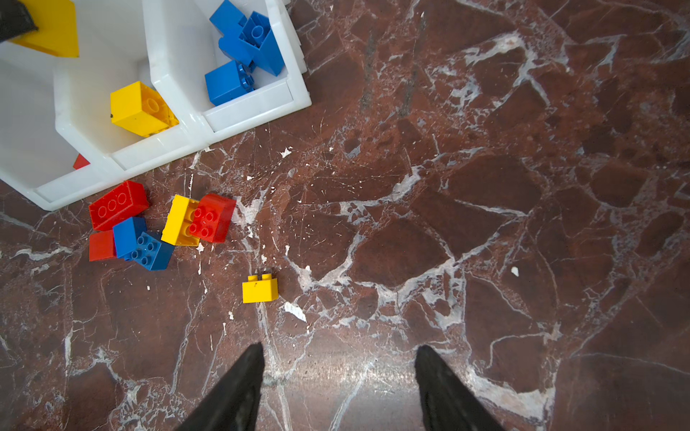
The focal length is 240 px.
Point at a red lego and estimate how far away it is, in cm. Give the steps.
Position in the image: (123, 202)
Edges: (91, 219), (144, 191)
Apparent size = sqrt((144 - 91)**2 + (219 - 191)**2) = 60 px
Real size ~ 7.4 cm
Depth = focal length * real size / apparent size = 240 * 7.4 / 60 = 29.6 cm
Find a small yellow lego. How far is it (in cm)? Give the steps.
Position in the image: (260, 291)
Edges: (242, 289), (277, 287)
Apparent size = sqrt((277 - 242)**2 + (289 - 287)**2) = 35 px
Real size ~ 3.6 cm
Depth = focal length * real size / apparent size = 240 * 3.6 / 35 = 24.7 cm
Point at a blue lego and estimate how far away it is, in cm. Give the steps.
Position in the image: (128, 229)
Edges: (116, 254), (135, 217)
Apparent size = sqrt((135 - 116)**2 + (254 - 217)**2) = 42 px
Real size ~ 4.7 cm
Depth = focal length * real size / apparent size = 240 * 4.7 / 42 = 26.9 cm
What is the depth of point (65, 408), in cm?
29.9
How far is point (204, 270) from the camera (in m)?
0.277
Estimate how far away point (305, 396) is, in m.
0.234
